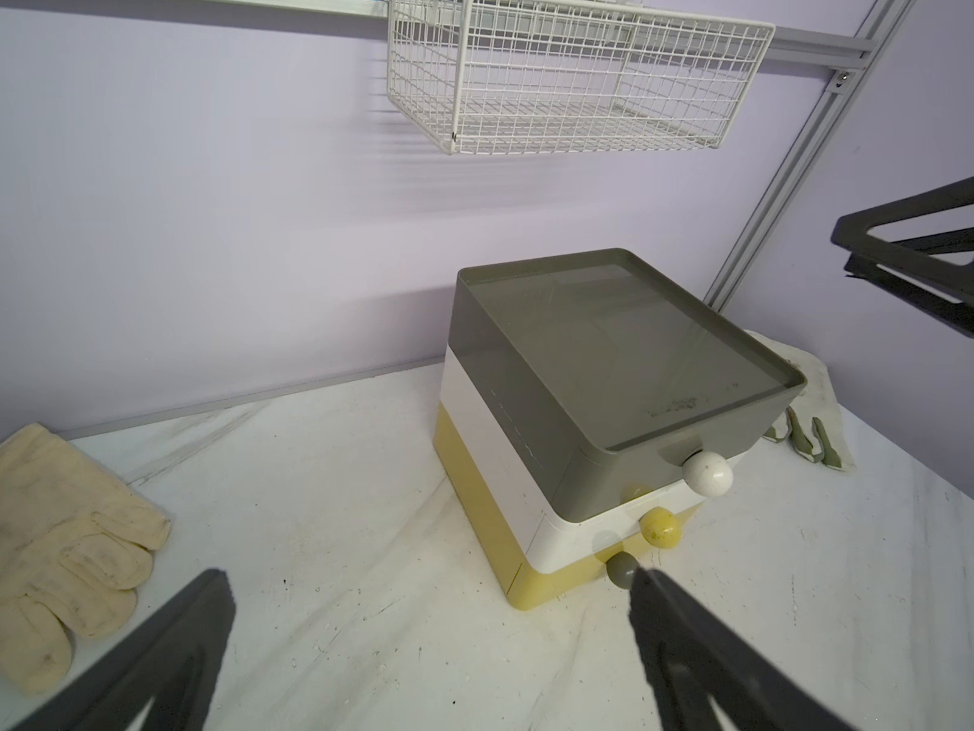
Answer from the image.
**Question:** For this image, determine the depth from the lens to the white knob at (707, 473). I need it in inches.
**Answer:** The camera is 10.7 in from the white knob at (707, 473).

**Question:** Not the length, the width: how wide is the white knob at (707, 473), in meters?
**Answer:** Maybe 0.028 m.

